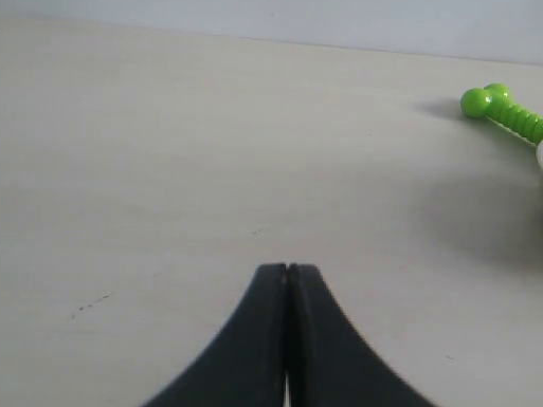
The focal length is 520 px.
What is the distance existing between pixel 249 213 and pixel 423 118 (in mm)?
236

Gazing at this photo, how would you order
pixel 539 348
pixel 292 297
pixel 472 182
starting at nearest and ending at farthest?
pixel 292 297, pixel 539 348, pixel 472 182

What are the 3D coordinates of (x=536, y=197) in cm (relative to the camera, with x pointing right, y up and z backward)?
(21.7, 0.5, -42.5)

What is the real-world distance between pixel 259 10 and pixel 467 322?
470 mm

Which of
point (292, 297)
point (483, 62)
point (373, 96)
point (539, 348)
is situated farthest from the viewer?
point (483, 62)

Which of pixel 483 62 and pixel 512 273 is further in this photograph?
pixel 483 62

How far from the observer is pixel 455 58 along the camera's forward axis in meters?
0.658

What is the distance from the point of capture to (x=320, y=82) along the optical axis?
1.900 feet

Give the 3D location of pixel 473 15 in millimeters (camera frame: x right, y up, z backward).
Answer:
(250, 233, -626)

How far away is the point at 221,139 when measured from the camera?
1.556 feet

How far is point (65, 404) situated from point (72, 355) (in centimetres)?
2.8

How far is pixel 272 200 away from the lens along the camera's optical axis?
0.409 metres

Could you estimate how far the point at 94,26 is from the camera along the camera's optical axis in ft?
2.173

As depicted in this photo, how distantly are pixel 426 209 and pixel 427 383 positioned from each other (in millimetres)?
152

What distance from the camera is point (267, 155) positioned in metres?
0.457

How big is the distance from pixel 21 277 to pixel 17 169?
0.393ft

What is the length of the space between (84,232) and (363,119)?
0.285 metres

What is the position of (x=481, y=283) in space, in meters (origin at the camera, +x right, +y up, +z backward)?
(0.139, -0.053, -0.349)

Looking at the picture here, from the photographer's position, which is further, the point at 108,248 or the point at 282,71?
the point at 282,71

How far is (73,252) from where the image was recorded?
36.0cm

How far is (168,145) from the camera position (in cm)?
46.3

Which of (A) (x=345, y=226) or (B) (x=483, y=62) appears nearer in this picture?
(A) (x=345, y=226)

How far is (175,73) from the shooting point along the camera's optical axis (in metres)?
0.575
